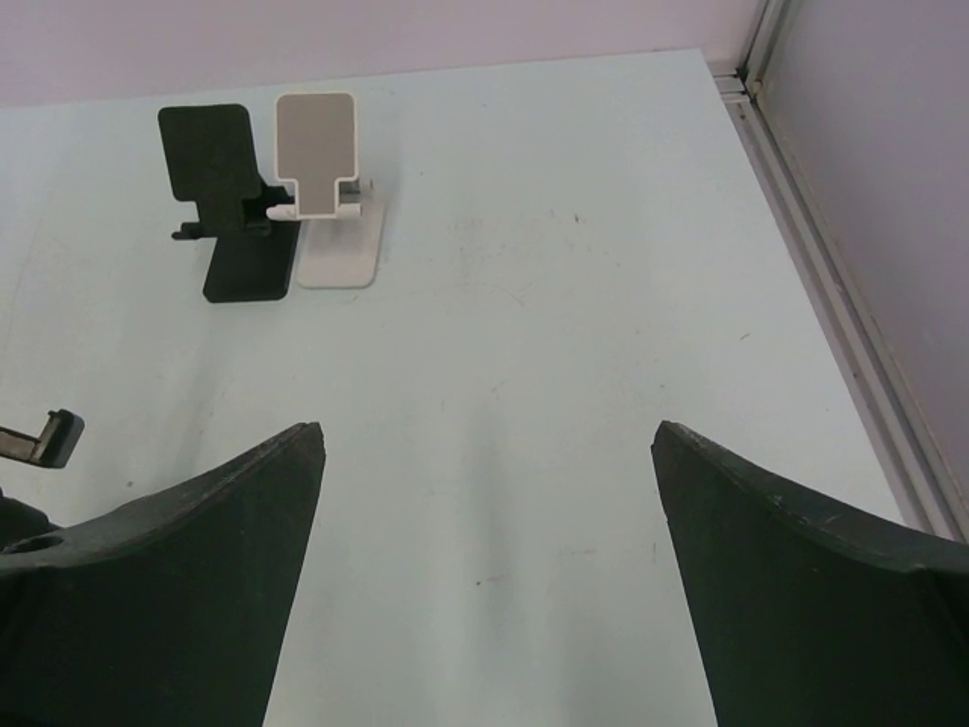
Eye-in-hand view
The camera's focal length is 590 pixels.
Tell me which way, left or right, the TCP should go for the plain black clamp stand at pixel (206,140).

I'd say left.

How far forward of the tool tip is the plain black clamp stand at pixel (206,140), along the tool axis?

Approximately 323 millimeters.

